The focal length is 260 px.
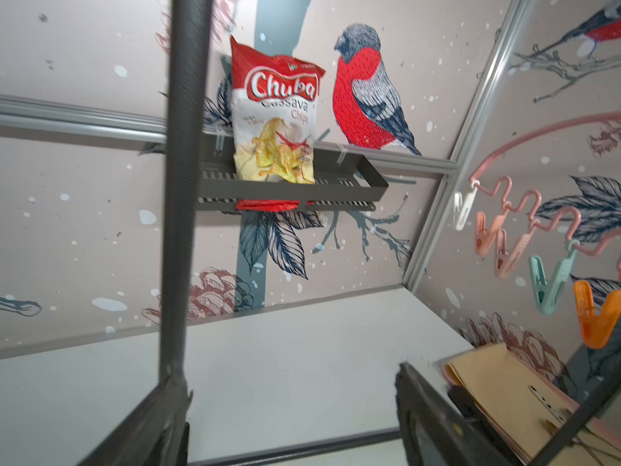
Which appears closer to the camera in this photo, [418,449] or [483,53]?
[418,449]

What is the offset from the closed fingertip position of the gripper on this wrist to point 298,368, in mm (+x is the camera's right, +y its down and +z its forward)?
(-20, 228, 480)

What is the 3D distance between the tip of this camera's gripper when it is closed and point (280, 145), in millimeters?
380

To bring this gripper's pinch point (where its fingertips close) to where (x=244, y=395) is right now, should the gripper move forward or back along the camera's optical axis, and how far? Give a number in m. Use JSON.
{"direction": "forward", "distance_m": 0.401}

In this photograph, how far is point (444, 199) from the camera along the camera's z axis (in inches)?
35.07

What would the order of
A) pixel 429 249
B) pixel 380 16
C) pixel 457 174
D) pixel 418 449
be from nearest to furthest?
pixel 418 449, pixel 380 16, pixel 457 174, pixel 429 249

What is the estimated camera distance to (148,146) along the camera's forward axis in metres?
0.464

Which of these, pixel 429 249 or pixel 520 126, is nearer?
pixel 520 126

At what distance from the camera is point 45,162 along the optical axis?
0.396m

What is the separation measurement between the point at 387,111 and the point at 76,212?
0.724 meters

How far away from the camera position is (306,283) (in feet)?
2.660

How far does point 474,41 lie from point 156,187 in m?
0.852

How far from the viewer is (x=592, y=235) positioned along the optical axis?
2.075ft

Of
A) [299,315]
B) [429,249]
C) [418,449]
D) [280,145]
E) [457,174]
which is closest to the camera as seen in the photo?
[418,449]

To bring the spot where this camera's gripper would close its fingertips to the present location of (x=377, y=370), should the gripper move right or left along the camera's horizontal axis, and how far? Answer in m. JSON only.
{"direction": "right", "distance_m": 0.161}

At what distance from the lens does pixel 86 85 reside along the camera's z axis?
38.1 cm

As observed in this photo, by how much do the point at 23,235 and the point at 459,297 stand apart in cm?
110.1

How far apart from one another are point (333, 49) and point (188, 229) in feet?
1.907

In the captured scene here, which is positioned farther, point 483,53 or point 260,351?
point 483,53

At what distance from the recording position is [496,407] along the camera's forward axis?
60.3cm

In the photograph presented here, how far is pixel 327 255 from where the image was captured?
819 mm

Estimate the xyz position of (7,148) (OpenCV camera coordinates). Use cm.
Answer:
(-47.1, -12.3, 36.5)

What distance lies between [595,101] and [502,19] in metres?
0.299

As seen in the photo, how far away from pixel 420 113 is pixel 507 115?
23.0cm

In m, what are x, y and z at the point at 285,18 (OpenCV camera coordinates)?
(-0.049, -0.383, 0.490)

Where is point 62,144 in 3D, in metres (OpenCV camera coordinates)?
(-0.412, -0.137, 0.398)

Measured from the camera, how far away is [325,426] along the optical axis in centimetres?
48.6
